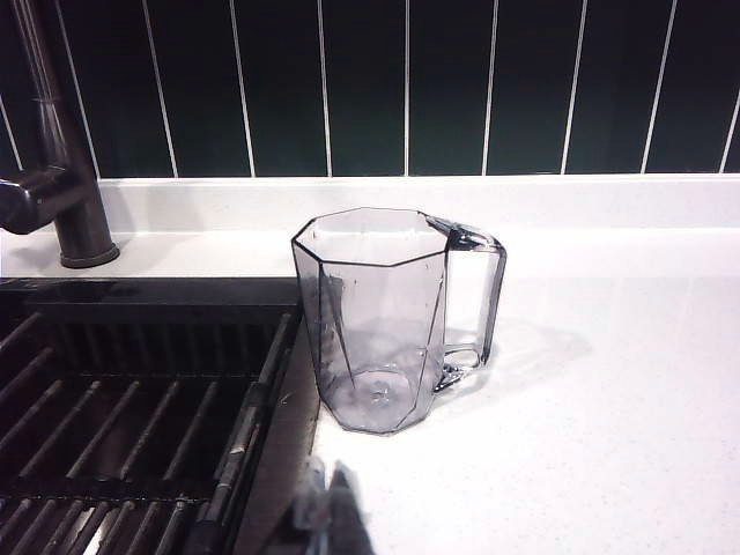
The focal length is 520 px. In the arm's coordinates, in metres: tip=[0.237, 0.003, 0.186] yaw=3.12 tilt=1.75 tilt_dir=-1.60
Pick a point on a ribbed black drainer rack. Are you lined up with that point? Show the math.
Ribbed black drainer rack: at (132, 421)
Spot straight below the gripper: below the picture
Error right in the picture ≈ -0.179 m
Error up in the picture ≈ 0.241 m
Picture right, in the arm's axes = (cos(yaw), sin(yaw)) = (cos(3.12), sin(3.12)) = (-1.000, 0.022)
Picture up, in the arm's axes = (-sin(yaw), cos(yaw)) = (-0.022, -1.000)
Move = error right × picture right + error up × picture up = -0.179 × (-1.000, 0.022) + 0.241 × (-0.022, -1.000) = (0.174, -0.245) m
Goal = tip + move = (0.237, 0.003) + (0.174, -0.245) = (0.411, -0.242) m
Distance to move = √(0.174² + (-0.245)²) = 0.301 m
Lined up (within 0.02 m)? 0.301 ≥ 0.02, so no
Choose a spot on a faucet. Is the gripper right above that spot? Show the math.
Faucet: at (60, 193)
Spot straight below the gripper: below the picture
Error right in the picture ≈ -0.252 m
Error up in the picture ≈ 0.337 m
Picture right, in the arm's axes = (cos(yaw), sin(yaw)) = (cos(3.12), sin(3.12)) = (-1.000, 0.022)
Picture up, in the arm's axes = (-sin(yaw), cos(yaw)) = (-0.022, -1.000)
Move = error right × picture right + error up × picture up = -0.252 × (-1.000, 0.022) + 0.337 × (-0.022, -1.000) = (0.245, -0.343) m
Goal = tip + move = (0.237, 0.003) + (0.245, -0.343) = (0.482, -0.340) m
Distance to move = √(0.245² + (-0.343)²) = 0.422 m
Lined up (within 0.02 m)? 0.422 ≥ 0.02, so no
